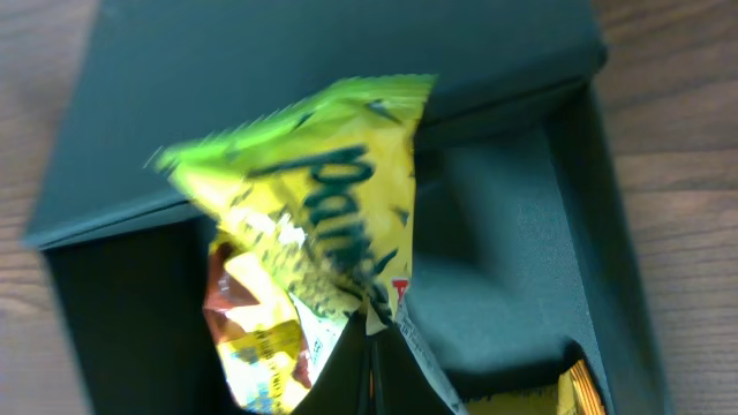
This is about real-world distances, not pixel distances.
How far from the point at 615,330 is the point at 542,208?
5.6 centimetres

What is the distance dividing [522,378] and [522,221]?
7.1 cm

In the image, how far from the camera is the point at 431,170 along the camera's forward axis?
0.559 feet

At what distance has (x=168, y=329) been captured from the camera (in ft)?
0.612

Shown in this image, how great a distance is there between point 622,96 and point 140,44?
0.665ft

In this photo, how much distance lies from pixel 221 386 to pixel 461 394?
0.130 m

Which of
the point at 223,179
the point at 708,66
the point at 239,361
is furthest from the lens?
the point at 239,361

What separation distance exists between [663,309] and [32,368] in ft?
1.335

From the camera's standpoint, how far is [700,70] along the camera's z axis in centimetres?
13.8

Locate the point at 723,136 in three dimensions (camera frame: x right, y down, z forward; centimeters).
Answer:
(13.3, -2.6, 13.8)

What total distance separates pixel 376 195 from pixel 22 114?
1.006 feet

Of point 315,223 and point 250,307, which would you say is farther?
point 250,307

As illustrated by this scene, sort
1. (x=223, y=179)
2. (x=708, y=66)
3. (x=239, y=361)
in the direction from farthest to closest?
(x=239, y=361) > (x=708, y=66) > (x=223, y=179)

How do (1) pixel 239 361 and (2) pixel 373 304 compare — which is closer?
(2) pixel 373 304

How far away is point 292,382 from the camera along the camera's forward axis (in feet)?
0.544

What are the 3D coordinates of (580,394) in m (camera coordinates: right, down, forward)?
(0.084, 0.074, 0.144)

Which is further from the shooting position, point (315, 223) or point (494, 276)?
point (494, 276)

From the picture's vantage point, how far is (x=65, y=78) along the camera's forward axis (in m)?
0.244

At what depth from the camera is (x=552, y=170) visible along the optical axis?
15.3 cm

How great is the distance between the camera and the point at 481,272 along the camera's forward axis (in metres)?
0.167

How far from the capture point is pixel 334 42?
11.2cm

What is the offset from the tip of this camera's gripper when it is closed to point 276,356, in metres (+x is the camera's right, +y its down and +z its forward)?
(-0.042, 0.037, 0.082)

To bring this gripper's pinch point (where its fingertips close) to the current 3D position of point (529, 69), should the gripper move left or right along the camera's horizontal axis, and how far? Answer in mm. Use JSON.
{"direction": "right", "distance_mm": 37}

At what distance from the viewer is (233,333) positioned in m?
0.177

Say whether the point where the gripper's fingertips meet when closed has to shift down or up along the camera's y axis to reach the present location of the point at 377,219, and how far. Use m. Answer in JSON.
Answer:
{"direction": "up", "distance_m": 0.032}

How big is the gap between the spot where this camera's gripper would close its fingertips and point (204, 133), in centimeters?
8.3

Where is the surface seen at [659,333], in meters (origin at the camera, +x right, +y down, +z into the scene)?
(0.119, 0.052, 0.151)
